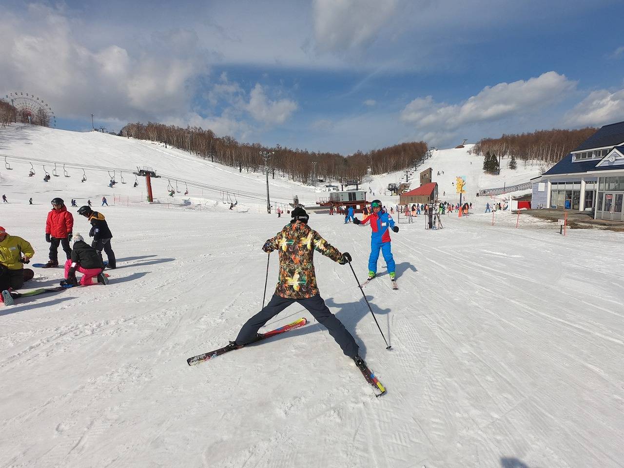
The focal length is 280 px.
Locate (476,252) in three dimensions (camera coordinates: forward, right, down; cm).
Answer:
(885, 513, 59)

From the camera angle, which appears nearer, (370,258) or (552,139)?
(370,258)

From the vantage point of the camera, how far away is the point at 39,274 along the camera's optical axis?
20.9 feet

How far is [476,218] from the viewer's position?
23.3 meters

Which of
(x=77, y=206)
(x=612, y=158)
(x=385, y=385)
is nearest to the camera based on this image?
(x=385, y=385)

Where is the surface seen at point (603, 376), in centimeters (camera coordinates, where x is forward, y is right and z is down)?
(279, 286, 140)

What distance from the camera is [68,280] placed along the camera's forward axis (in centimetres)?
538

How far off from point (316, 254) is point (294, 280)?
17.4 ft

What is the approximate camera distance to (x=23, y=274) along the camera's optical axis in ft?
17.0

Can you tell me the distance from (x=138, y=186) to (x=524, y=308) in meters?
43.6

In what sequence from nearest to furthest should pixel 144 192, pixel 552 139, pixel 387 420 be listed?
pixel 387 420 < pixel 144 192 < pixel 552 139

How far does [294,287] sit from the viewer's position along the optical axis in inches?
114

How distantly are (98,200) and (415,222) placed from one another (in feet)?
99.1

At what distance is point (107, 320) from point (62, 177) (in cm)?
4543

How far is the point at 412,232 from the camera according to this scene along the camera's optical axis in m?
14.4

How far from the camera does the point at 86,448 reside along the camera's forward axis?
2023 mm

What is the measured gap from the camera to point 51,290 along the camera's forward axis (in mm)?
5129

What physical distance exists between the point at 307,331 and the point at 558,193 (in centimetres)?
2966

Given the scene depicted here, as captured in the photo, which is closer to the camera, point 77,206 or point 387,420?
point 387,420

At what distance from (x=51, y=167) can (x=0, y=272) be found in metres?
51.1

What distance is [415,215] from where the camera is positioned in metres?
26.9

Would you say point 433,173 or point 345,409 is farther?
point 433,173

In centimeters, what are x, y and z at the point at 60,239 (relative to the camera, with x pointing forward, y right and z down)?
(651, -576, 13)
